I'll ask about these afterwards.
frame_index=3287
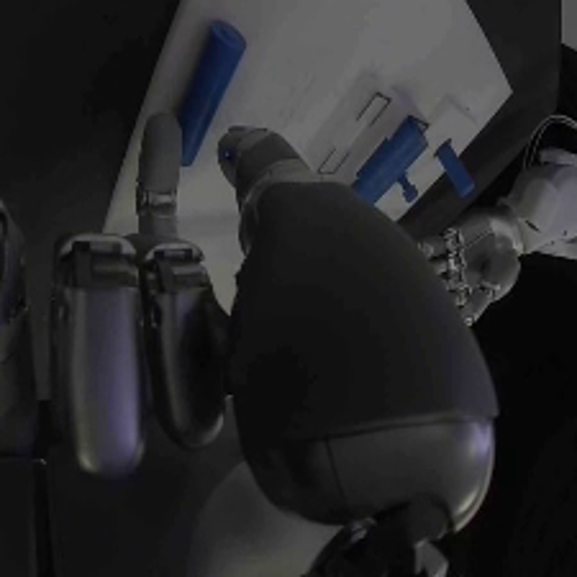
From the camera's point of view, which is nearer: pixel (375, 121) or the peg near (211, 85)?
Should be the peg near (211, 85).
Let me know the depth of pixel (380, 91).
That's 193 mm.
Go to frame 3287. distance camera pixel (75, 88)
About 96 mm.
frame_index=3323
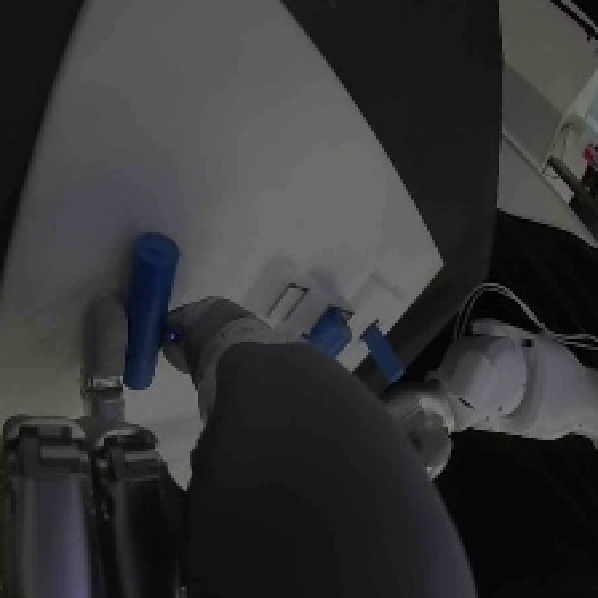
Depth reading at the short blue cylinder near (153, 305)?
Approximately 111 mm.
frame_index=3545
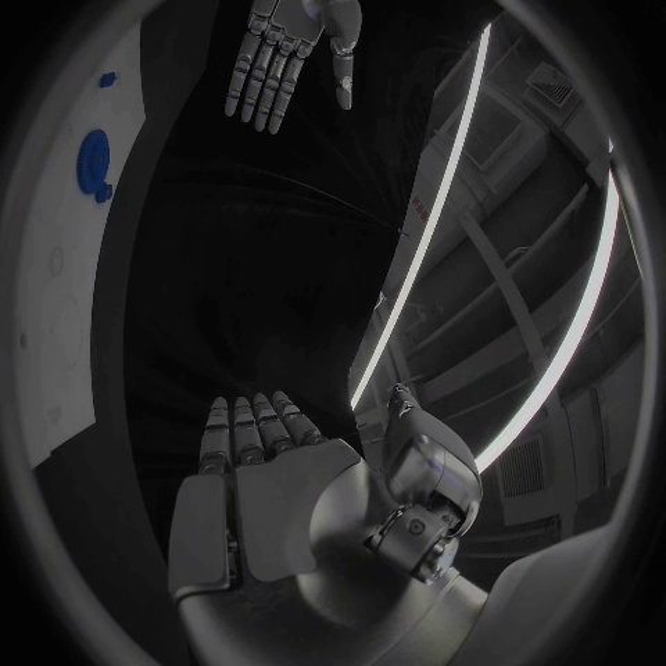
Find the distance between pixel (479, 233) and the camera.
Depth: 1350 mm.
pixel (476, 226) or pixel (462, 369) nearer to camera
Should be pixel (476, 226).
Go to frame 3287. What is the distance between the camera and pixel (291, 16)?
The camera is 119 mm from pixel (291, 16).
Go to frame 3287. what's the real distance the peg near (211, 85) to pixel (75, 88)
Somewhere around 50 mm.
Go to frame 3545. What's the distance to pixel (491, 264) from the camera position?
Pixel (491, 264) sits about 1366 mm away.
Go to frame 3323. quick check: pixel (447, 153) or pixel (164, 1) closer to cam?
Pixel (164, 1), I think.
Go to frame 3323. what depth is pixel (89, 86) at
Around 70 mm.
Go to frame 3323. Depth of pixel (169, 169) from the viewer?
Roughly 100 mm.
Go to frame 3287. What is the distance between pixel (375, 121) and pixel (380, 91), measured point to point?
Around 17 mm, point to point.
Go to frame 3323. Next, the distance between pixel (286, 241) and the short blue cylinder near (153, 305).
My estimate is 73 mm.
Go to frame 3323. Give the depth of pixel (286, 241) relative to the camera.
Looks like 167 mm.
